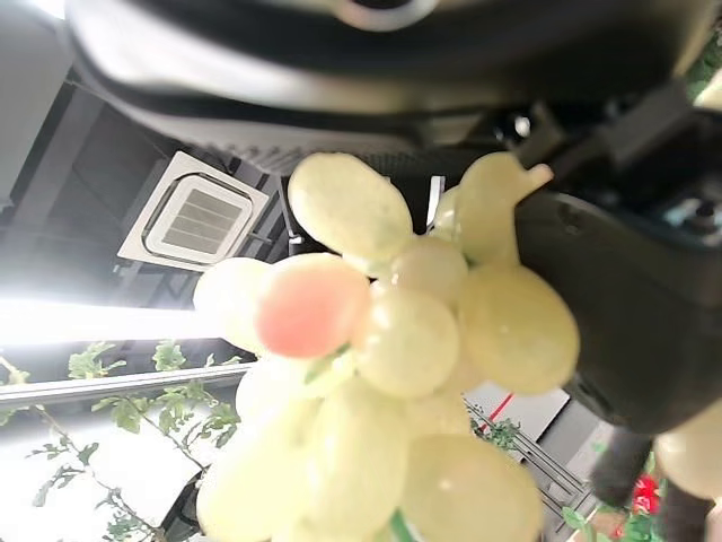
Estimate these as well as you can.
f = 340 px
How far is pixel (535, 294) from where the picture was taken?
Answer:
0.074 meters.
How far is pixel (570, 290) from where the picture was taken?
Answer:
0.073 meters.
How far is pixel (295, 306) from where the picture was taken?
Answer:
0.067 meters.
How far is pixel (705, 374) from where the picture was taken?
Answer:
0.063 meters.
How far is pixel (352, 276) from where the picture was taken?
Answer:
0.073 meters.
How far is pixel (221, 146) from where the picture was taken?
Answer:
0.069 meters.
